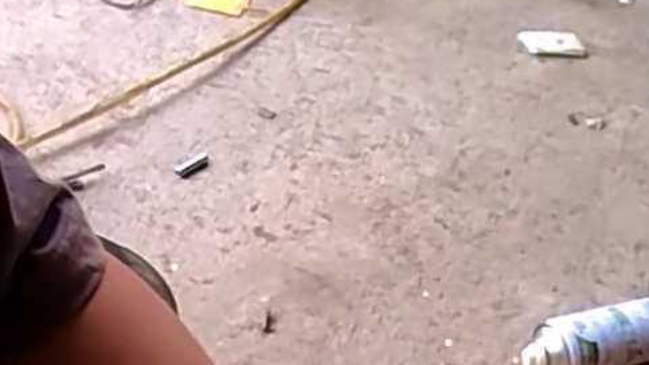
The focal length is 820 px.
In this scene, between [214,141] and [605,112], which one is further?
[605,112]

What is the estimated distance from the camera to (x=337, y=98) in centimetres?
122.6

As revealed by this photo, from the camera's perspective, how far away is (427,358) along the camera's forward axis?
34.84 inches

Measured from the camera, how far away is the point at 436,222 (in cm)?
103.8

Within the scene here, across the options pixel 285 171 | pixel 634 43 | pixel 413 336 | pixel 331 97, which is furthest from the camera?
pixel 634 43

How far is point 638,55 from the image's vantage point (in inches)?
52.68

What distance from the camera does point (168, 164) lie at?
1071 mm

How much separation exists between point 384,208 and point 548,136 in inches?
11.71

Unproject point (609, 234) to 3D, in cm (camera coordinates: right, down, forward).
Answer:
(36.1, 6.5, 103.9)

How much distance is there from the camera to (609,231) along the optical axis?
1.043 metres

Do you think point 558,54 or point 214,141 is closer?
point 214,141

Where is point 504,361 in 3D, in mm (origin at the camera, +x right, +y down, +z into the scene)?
(191, 188, 879)

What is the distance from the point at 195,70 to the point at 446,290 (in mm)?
529

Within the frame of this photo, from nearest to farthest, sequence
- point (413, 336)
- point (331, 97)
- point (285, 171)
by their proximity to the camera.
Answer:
point (413, 336) → point (285, 171) → point (331, 97)

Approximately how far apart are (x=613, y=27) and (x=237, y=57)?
2.165 feet

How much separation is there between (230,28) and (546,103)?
1.726 feet

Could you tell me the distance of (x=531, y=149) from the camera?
1.159m

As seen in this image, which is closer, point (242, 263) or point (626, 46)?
point (242, 263)

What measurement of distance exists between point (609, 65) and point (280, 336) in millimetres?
775

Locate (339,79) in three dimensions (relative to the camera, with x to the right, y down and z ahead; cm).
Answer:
(2.3, -16.0, 126.5)

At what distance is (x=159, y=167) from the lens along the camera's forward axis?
1.069 m

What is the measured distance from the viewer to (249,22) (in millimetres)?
1376

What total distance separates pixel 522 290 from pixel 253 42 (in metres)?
0.611
